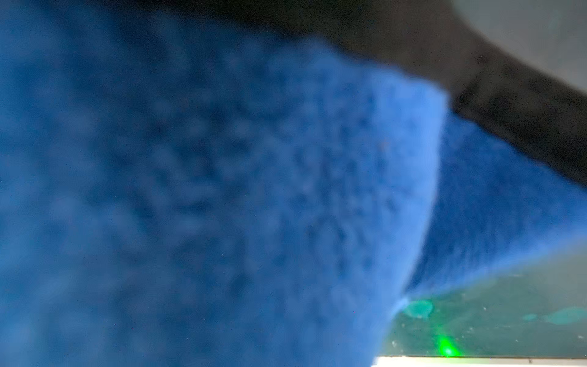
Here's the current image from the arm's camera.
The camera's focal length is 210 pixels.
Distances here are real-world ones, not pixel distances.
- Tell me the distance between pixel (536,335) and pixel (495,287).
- 6.6 centimeters
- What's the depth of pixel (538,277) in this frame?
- 10.1 centimeters
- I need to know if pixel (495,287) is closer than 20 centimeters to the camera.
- yes
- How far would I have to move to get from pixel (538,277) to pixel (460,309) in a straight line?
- 4.0 centimeters
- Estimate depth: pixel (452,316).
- 12.5 centimeters
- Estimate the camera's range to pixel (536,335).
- 13.0 centimeters
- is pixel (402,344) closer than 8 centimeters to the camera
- no
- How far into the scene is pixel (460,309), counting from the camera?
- 12.1 centimeters
